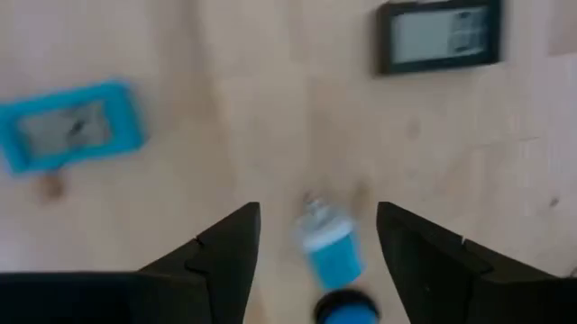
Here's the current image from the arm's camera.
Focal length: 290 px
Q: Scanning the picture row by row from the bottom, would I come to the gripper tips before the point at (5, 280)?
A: No.
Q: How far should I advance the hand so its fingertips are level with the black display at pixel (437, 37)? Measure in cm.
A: 6.1 cm.
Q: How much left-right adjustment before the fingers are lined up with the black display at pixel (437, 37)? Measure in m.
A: 0.063 m right.
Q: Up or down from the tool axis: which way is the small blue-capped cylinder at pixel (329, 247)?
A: Down.
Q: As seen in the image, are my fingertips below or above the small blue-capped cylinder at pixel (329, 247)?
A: Above.
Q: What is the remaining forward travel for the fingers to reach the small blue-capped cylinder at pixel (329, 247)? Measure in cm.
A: 3.0 cm.
